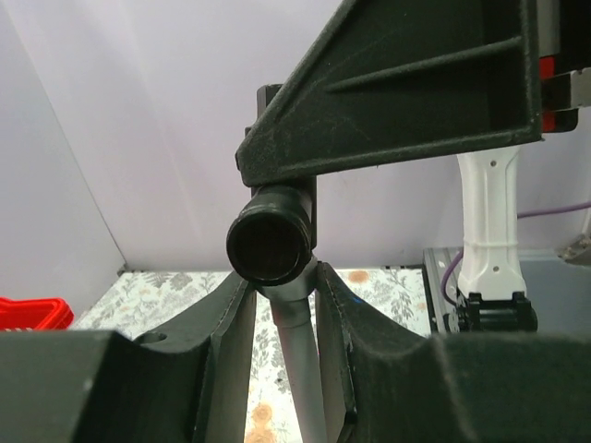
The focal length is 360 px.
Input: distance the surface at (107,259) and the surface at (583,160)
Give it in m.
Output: 1.011 metres
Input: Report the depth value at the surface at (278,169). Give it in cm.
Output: 10.8 centimetres
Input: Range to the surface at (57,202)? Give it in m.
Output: 0.764 metres
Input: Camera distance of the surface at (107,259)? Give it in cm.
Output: 89.0 centimetres
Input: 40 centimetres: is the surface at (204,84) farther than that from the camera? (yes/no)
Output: yes
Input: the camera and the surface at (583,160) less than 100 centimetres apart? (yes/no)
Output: yes
